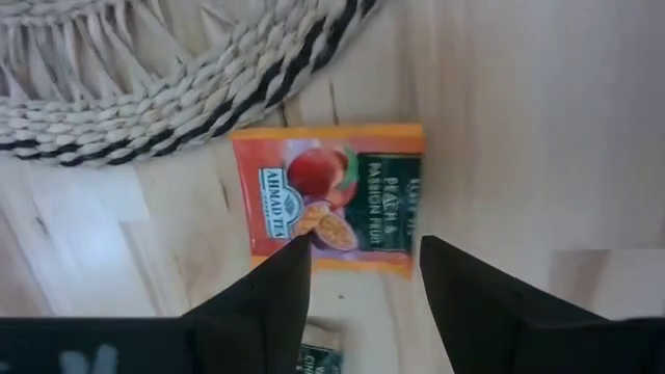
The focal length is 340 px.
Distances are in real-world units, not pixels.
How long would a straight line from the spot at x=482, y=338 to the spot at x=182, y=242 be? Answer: 0.135 metres
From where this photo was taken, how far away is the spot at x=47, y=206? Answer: 0.170 metres
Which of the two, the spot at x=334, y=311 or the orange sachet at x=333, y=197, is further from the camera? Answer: the spot at x=334, y=311
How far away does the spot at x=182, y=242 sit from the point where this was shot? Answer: 0.158 metres
